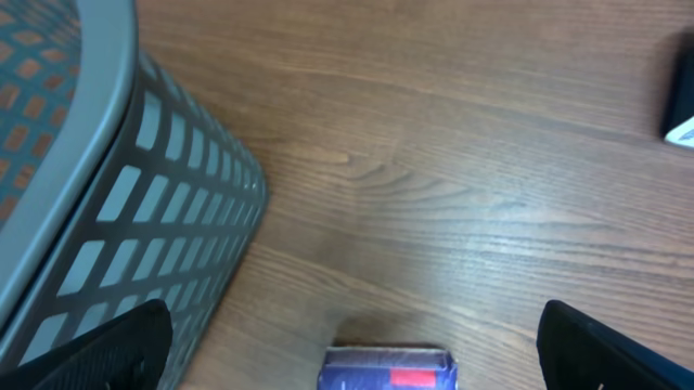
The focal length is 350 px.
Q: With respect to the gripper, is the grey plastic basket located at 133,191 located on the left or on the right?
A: left
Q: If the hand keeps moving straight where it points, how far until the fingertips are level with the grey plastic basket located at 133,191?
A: around 8.0 cm
